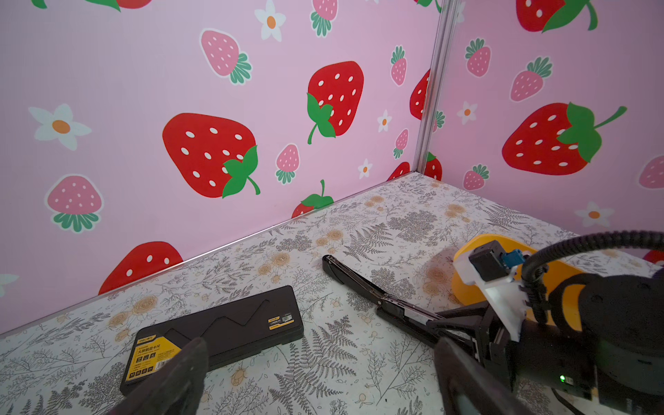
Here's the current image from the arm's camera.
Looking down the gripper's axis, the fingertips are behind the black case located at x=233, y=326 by 19.6 cm.
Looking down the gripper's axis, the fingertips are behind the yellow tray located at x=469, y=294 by 22.6 cm.
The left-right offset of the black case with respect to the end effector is 13.6 cm left.
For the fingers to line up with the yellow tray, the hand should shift 24.7 cm right.
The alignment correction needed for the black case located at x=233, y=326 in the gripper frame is 13.6 cm left and 21.9 cm down.
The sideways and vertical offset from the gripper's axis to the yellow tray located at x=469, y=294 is 24.7 cm right and 19.2 cm down.
